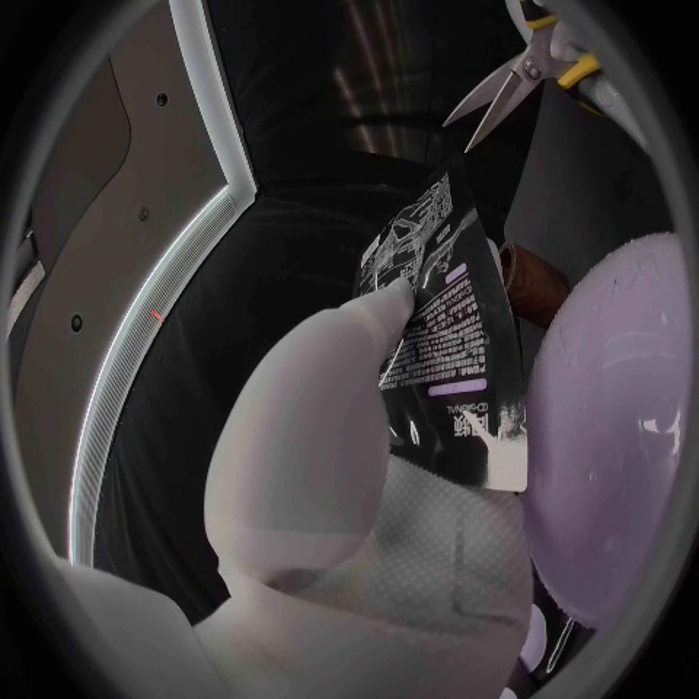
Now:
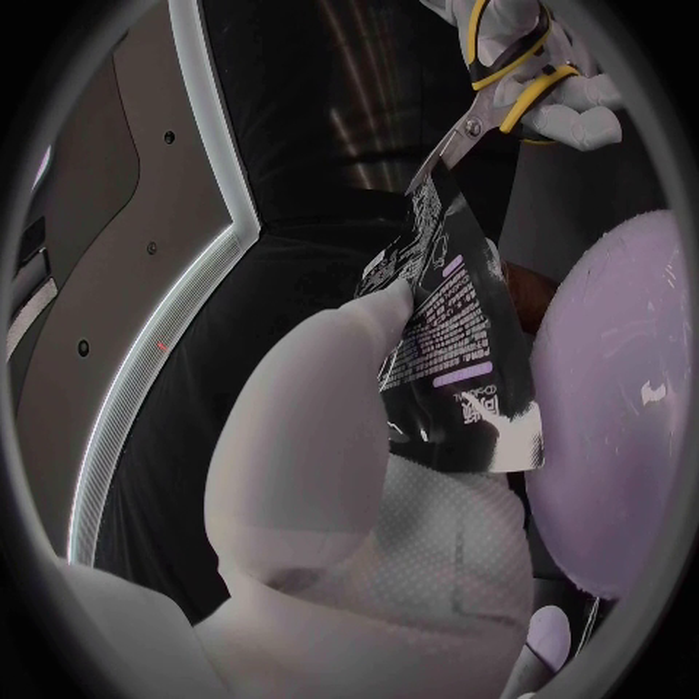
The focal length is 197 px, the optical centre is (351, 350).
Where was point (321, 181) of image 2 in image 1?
[321, 142]
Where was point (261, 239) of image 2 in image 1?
[257, 201]
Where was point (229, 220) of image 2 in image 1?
[224, 182]
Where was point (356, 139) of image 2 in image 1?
[360, 99]
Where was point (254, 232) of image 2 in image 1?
[249, 193]
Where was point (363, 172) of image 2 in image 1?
[366, 135]
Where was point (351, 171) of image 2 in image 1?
[354, 133]
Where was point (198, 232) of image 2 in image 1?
[192, 195]
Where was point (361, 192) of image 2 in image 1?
[364, 156]
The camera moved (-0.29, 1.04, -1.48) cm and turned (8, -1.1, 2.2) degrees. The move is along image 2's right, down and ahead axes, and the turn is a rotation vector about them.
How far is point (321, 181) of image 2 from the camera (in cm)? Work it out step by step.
Same point in image 1: (321, 142)
Lens distortion: too large to triangulate
Depth by eye ≈ 97.0 cm
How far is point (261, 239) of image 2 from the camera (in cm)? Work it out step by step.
Same point in image 1: (257, 201)
Lens distortion: too large to triangulate
Depth by eye ≈ 132.8 cm
